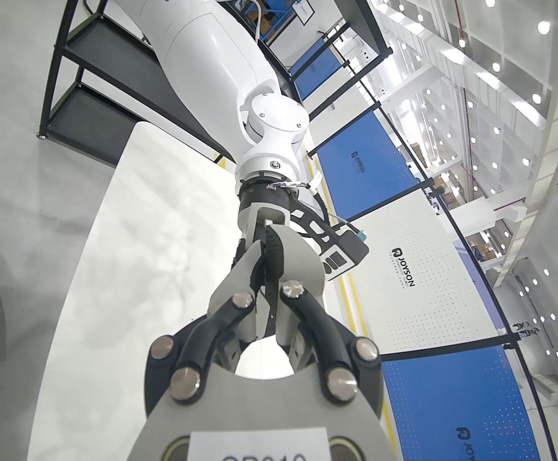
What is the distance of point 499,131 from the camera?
8.995 ft

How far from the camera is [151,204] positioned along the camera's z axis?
1.089 ft

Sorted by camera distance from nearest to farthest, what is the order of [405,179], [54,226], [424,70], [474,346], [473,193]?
[54,226]
[474,346]
[405,179]
[424,70]
[473,193]

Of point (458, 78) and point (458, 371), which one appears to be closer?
point (458, 371)

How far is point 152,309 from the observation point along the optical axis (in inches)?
11.00

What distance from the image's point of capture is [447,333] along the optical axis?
3.329 ft

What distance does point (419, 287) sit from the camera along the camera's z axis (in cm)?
114.8

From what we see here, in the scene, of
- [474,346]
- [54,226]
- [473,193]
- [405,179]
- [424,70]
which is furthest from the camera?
[473,193]

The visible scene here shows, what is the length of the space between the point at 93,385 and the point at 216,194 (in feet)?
1.099

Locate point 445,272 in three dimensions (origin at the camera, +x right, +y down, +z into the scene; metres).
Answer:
(0.896, 0.280, 1.103)

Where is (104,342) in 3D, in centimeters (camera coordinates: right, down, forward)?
(-19.1, 13.8, 22.8)

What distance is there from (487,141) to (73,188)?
15.349 ft

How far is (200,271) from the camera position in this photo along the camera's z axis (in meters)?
0.355

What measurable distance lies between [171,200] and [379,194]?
4.571ft

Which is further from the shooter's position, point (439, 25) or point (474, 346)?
point (439, 25)

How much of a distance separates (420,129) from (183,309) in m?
4.651

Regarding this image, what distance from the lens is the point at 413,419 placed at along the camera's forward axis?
1004 millimetres

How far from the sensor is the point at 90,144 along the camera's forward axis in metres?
0.781

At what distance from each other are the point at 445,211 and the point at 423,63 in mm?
3227

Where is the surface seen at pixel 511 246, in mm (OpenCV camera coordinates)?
(3510, 411, 2979)

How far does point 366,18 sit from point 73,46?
0.784 m

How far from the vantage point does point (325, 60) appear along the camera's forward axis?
5.944 feet

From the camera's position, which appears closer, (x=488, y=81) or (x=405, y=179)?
(x=405, y=179)
